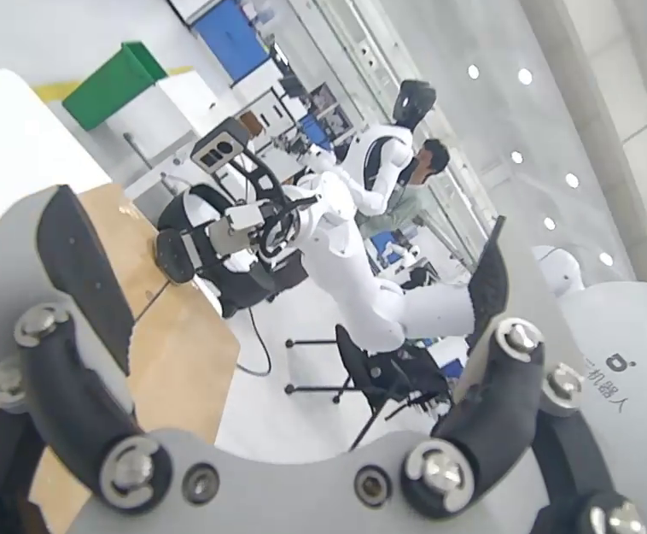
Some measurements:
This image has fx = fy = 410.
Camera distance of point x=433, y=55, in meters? 5.531
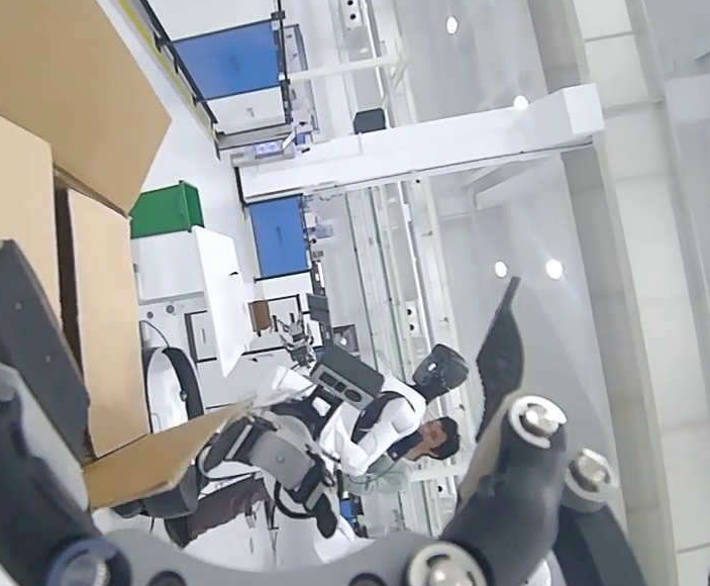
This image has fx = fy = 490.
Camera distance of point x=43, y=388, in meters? 0.080
